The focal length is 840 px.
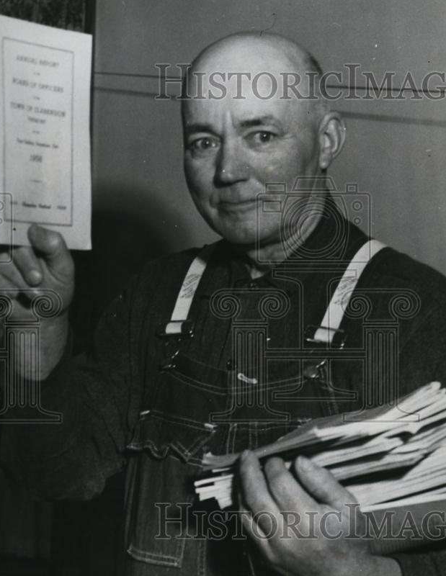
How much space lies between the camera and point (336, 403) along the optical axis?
1.12m

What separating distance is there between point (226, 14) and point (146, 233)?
1.09 feet

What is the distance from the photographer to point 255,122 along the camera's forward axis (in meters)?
1.17

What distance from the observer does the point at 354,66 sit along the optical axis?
1178 mm

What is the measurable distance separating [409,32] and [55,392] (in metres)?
0.72

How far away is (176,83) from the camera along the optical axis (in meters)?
1.20

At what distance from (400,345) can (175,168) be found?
0.40m

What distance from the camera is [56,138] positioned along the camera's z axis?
1.23m

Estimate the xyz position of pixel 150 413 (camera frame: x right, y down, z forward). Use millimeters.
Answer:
(-102, 176, 1167)

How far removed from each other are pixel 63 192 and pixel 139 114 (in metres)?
0.16

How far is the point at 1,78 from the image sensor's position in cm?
124

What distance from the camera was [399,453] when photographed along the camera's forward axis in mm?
1103

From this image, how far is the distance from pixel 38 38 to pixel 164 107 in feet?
0.70

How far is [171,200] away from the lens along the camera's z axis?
47.1 inches

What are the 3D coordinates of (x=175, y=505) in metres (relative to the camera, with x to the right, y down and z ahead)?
(-0.07, 0.30, 1.15)

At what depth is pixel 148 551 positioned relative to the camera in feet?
3.82

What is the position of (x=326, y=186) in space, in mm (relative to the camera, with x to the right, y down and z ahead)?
(144, -141, 1167)

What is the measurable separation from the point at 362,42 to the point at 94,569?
84cm
